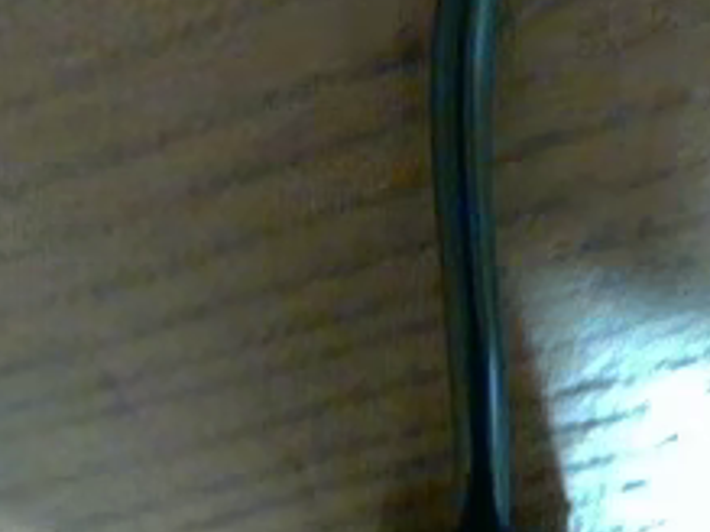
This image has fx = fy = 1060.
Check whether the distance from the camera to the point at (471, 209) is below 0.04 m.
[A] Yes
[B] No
[B] No
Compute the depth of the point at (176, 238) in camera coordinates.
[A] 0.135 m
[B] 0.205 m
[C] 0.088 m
[C] 0.088 m
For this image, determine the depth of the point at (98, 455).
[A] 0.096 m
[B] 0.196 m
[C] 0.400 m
[A] 0.096 m
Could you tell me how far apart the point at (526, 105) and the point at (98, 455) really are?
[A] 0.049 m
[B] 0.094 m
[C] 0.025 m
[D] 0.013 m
[A] 0.049 m
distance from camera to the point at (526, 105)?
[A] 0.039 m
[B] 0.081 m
[B] 0.081 m
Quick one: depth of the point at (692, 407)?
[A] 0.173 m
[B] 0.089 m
[B] 0.089 m
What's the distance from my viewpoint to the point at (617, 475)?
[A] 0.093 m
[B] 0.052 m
[A] 0.093 m
